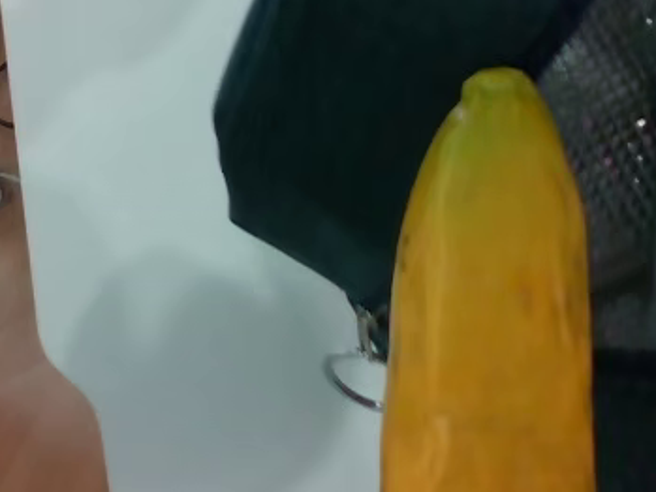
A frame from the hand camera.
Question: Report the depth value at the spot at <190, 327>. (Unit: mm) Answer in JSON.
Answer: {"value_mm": 477}

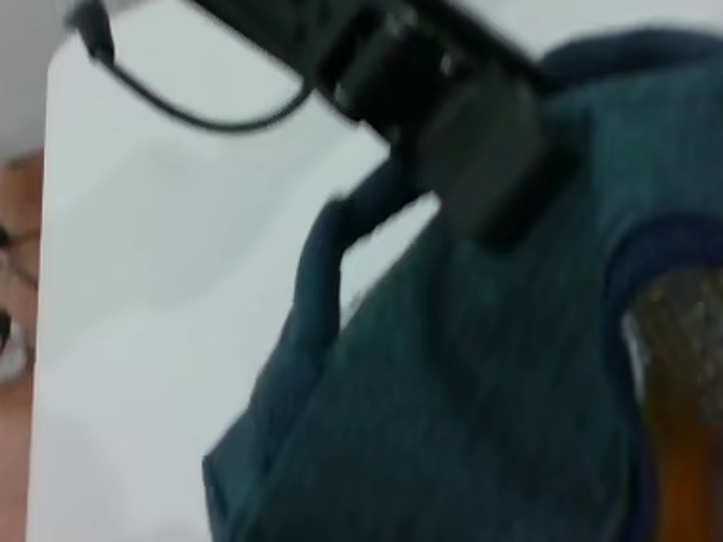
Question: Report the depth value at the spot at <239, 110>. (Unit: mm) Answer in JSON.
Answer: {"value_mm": 625}

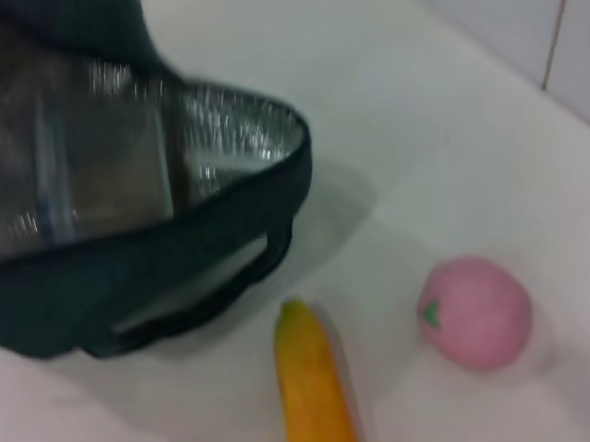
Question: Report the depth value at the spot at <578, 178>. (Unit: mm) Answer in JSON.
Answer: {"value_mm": 410}

